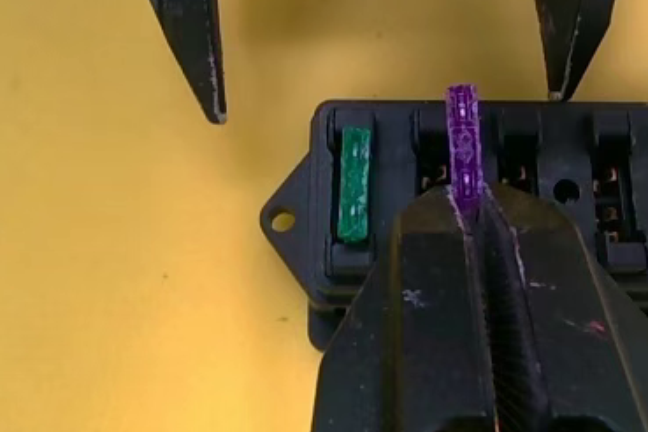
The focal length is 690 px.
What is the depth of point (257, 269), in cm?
14.5
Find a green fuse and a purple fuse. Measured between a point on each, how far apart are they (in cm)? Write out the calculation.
Green fuse: pixel (355, 139), depth ≈ 12.9 cm
Purple fuse: pixel (464, 127), depth ≈ 11.7 cm
Offset in the image plane ≈ 1.9 cm
Depth offset = 12.9 − 11.7 = 1.2 cm
Total distance = √(offset in the image plane² + depth offset²) = √(1.9² + 1.2²) = 2.2 cm
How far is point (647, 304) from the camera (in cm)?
12.7
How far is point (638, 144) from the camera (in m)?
0.13
